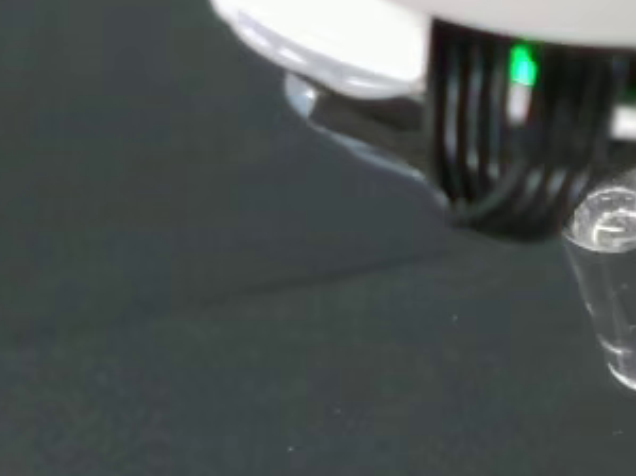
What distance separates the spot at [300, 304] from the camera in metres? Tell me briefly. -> Seen from the camera, the spot at [300, 304] lies at a depth of 0.534 metres.
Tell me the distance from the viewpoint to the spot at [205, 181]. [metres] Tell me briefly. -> The distance from the camera to the spot at [205, 181] is 0.604 metres.
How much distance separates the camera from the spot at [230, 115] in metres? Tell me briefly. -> The range from the camera to the spot at [230, 115] is 0.637 metres.
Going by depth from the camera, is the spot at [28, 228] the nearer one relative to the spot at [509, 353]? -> no
